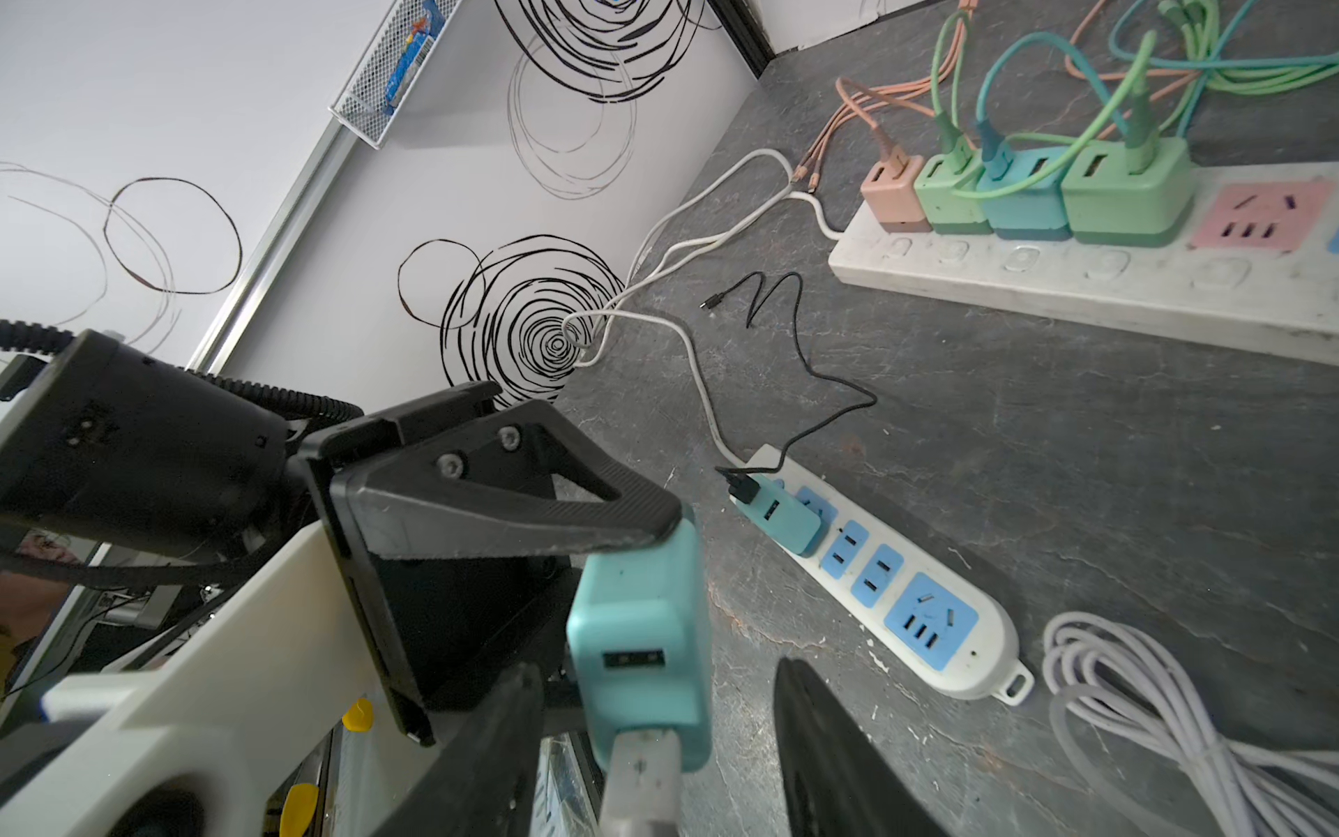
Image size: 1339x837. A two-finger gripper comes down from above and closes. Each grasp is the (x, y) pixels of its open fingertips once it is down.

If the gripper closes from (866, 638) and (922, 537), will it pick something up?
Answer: Yes

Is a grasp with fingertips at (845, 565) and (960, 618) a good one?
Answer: No

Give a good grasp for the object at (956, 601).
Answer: [[838, 623], [928, 528]]

